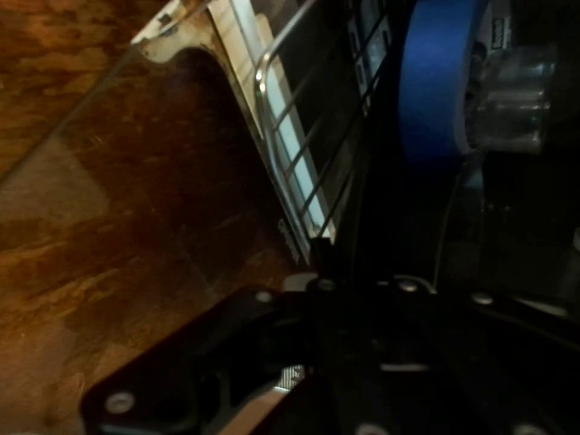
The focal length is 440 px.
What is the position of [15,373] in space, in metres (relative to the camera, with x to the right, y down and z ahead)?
(-0.097, 0.055, 0.151)

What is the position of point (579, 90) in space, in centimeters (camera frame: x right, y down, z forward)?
(23.5, -10.4, 38.0)

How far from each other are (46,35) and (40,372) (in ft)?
0.398

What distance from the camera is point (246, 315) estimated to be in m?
0.111

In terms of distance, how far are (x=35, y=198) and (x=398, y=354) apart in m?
0.128

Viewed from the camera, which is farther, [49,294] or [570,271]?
[570,271]

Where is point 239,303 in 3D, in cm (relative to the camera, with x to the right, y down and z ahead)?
(-1.3, 2.3, 11.6)

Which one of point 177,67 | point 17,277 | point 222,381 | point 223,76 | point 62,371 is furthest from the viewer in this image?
point 223,76

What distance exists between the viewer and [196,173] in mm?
214

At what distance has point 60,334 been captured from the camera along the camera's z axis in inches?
6.45

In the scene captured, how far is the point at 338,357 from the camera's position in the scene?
0.297ft

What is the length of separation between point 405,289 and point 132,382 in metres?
0.077

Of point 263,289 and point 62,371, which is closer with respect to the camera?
point 263,289

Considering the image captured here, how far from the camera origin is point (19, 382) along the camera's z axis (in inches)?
6.00

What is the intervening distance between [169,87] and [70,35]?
0.047 metres

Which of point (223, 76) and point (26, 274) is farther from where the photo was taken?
point (223, 76)

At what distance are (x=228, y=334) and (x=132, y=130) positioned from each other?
11.0 cm

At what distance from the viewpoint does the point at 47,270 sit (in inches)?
6.12

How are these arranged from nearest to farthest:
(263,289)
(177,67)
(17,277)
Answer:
1. (263,289)
2. (17,277)
3. (177,67)

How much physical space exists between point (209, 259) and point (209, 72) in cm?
9.4

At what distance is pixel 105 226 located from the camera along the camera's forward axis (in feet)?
0.566

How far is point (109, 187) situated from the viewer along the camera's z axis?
0.564ft

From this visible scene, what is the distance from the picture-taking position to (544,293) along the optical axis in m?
0.325
